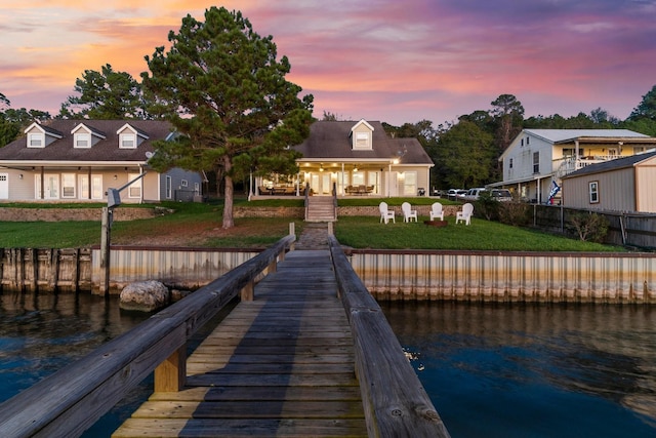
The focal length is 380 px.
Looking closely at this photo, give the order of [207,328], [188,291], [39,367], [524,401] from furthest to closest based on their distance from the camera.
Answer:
[188,291], [207,328], [39,367], [524,401]

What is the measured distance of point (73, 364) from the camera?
1.79m

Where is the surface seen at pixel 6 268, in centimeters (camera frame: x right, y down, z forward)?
(-1163, 178, 1380)

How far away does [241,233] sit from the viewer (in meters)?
17.6

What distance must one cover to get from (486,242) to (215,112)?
42.0 feet

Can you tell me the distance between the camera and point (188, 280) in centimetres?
1305

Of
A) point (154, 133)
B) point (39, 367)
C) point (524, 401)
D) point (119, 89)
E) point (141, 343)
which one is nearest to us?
point (141, 343)

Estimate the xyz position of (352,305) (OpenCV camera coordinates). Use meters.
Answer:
(0.20, 0.72, 3.20)

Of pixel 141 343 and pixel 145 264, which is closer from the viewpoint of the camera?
pixel 141 343

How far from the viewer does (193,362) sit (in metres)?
3.85

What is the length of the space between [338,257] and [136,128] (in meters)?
31.3

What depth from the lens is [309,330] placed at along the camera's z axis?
16.1 feet

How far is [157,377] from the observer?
3229 millimetres

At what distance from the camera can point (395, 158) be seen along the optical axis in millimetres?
27359

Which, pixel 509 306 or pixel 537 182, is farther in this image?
pixel 537 182

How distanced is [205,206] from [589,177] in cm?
2624

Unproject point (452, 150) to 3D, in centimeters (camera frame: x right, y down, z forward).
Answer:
(1691, -932, 5178)

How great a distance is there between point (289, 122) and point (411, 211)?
9575 millimetres

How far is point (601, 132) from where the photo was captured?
35000mm

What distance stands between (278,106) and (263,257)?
43.8 feet

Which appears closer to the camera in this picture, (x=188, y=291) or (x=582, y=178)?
(x=188, y=291)

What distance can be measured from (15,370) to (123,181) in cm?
2281

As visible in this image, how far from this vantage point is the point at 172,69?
16797mm
